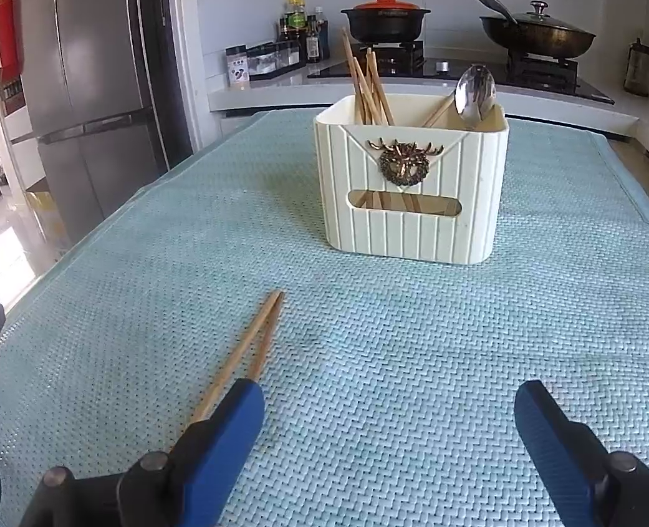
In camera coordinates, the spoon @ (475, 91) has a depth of 32.9 cm.
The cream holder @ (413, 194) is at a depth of 30.3 cm.
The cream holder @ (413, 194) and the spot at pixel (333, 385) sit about 16.3 cm from each other.
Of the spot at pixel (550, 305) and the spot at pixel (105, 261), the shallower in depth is the spot at pixel (550, 305).
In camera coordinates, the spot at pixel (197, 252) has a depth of 40.0 cm.
